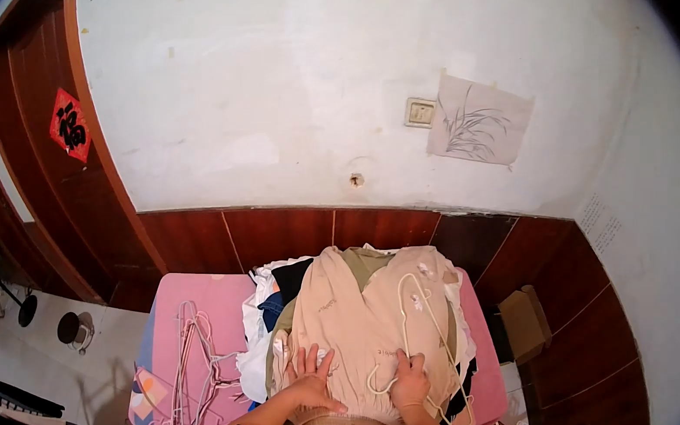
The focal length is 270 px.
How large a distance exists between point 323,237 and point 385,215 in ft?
0.768

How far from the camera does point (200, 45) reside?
533 mm

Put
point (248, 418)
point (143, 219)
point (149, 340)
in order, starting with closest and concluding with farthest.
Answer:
point (248, 418), point (149, 340), point (143, 219)

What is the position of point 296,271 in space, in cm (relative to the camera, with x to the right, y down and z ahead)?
(-12.1, 16.6, 73.0)

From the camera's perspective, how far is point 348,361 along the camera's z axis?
49.8cm

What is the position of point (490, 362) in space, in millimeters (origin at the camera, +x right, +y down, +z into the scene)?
(481, 443, 634)

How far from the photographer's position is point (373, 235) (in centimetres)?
98.8

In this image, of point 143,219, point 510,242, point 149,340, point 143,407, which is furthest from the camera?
point 510,242

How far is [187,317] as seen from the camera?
0.725 meters

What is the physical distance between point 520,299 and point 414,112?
4.290ft

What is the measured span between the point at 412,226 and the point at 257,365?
2.361 feet

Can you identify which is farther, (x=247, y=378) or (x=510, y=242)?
(x=510, y=242)

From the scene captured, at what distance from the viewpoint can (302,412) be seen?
1.389 ft

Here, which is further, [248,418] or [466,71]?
[466,71]

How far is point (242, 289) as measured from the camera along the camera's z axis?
2.770 feet

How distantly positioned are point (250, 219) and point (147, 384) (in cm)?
67.5

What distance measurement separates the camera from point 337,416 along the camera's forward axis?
0.415m

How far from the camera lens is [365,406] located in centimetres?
43.3

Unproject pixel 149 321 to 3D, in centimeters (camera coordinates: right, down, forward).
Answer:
(-65.4, 35.6, 68.7)

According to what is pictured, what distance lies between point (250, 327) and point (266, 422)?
401mm

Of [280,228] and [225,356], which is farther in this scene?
[280,228]

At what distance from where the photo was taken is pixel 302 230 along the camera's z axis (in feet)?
3.039

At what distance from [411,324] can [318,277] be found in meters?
0.276
